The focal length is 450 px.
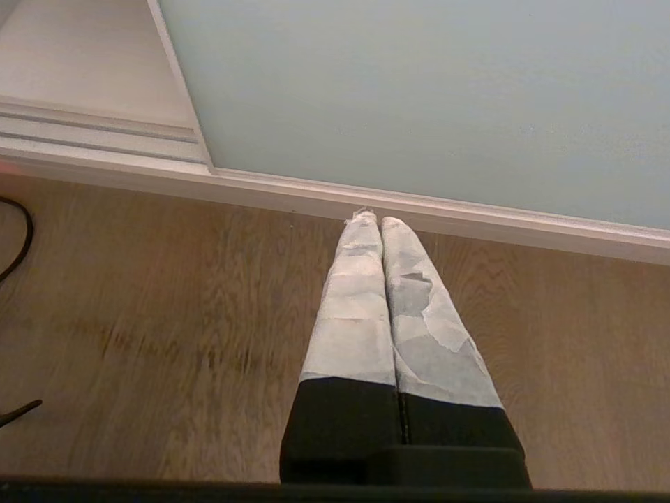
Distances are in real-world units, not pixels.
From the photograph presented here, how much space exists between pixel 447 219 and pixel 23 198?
0.74 meters

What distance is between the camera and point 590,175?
2.069 ft

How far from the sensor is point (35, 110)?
78.4 cm

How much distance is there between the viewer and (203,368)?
684 millimetres

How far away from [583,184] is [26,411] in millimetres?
871

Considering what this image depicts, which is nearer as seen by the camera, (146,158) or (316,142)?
(316,142)

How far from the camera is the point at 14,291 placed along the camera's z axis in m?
0.72

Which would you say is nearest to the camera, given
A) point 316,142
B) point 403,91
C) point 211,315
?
point 403,91

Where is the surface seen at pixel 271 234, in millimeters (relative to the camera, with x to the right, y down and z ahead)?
(-110, -30, 785)

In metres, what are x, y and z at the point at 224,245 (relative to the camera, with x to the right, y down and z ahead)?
(-0.190, -0.010, 0.772)

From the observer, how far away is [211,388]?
0.67 meters

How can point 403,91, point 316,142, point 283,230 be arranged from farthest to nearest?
1. point 283,230
2. point 316,142
3. point 403,91

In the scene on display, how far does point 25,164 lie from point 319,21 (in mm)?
619

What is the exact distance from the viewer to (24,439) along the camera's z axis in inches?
24.79

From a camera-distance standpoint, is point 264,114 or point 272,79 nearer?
point 272,79

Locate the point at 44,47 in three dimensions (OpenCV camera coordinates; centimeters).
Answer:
(-54.4, -38.0, 83.7)

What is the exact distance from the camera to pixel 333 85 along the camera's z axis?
549mm

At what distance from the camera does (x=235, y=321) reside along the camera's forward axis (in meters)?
0.72

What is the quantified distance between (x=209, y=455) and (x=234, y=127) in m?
0.47

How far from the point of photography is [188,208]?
798 mm

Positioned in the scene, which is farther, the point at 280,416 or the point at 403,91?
the point at 280,416

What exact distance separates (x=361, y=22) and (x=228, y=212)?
43.2 centimetres

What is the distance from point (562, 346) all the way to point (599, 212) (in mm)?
221
